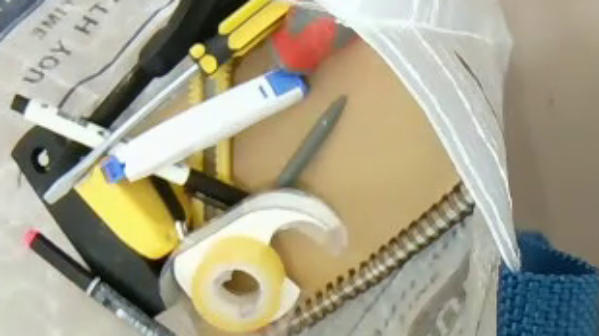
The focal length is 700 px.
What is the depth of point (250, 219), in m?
0.243
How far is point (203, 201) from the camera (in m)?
0.249
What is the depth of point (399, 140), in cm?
23.9
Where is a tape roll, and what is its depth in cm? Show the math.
Pixel: (234, 308)
Edges: (194, 276), (284, 291)
Apparent span = √((284 − 194)² + (291 − 276)²) = 91 px
Physical span ≈ 3.3 cm
Depth = focal length × physical span ÷ apparent span = 700 × 3.3 ÷ 91 = 25.4 cm
